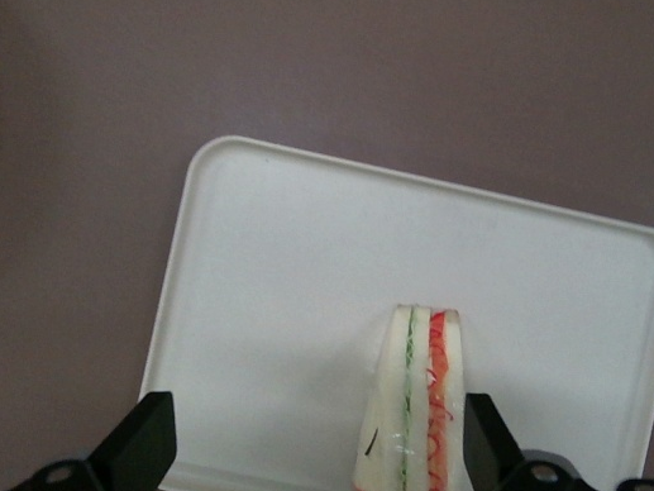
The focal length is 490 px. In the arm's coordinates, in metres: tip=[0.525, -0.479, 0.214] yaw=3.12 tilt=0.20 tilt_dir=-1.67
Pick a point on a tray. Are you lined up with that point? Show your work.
Tray: at (299, 248)
Where the gripper would land: (338, 322)
Offset right in the picture ≈ -0.029 m
Offset up in the picture ≈ 0.055 m
Picture right, in the arm's axes = (cos(yaw), sin(yaw)) = (cos(3.12), sin(3.12)) = (-1.000, 0.022)
Picture up, in the arm's axes = (-sin(yaw), cos(yaw)) = (-0.022, -1.000)
Move = offset right × picture right + offset up × picture up = -0.029 × (-1.000, 0.022) + 0.055 × (-0.022, -1.000) = (0.028, -0.056) m
Target = tip + move = (0.525, -0.479) + (0.028, -0.056) = (0.553, -0.535) m
Length of the move = √(0.028² + (-0.056)²) = 0.063 m
Lined up (within 0.02 m)? 0.063 ≥ 0.02, so no
